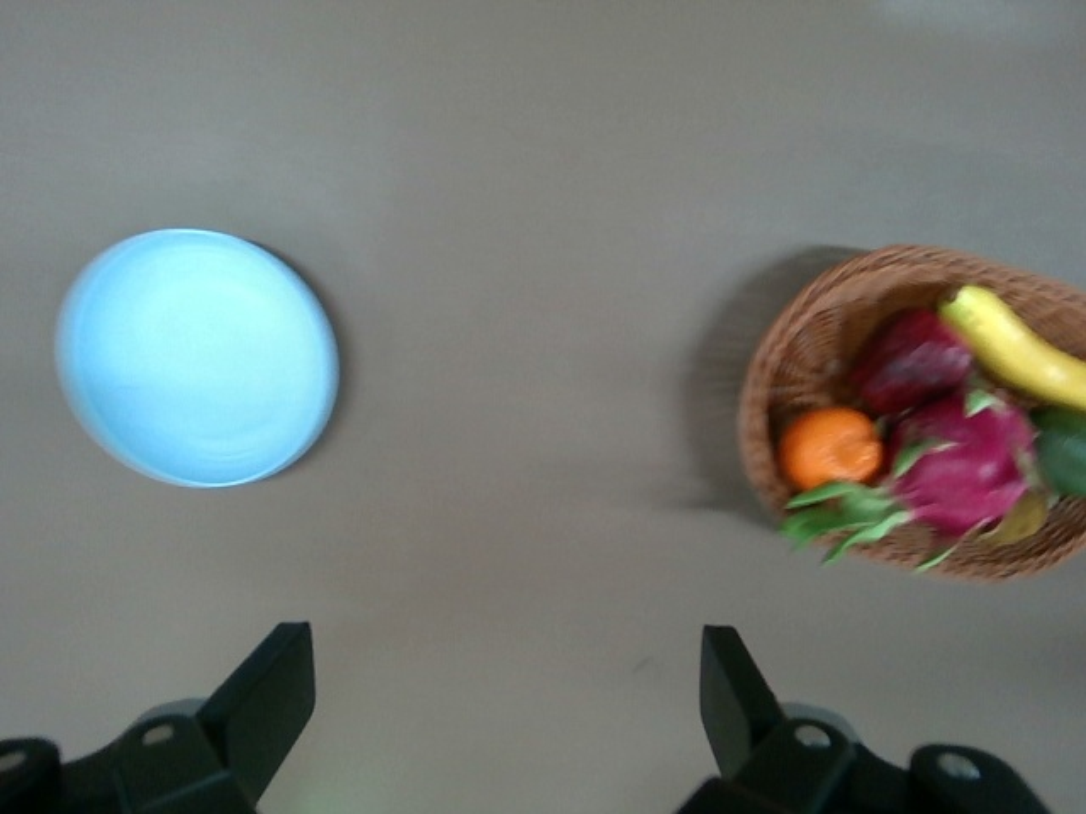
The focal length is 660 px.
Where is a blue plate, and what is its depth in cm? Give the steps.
Location: (197, 365)
Opposite edges: (196, 231), (196, 485)
Span in the image = 485 − 231 = 254 px
True span ≈ 19.7 cm
Depth = focal length × true span ÷ span in the image = 660 × 19.7 ÷ 254 = 51.2 cm
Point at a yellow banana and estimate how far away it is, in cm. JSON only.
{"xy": [1008, 348], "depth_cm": 49.1}
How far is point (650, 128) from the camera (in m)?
0.504
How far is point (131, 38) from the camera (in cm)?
46.8
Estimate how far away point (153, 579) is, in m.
0.556
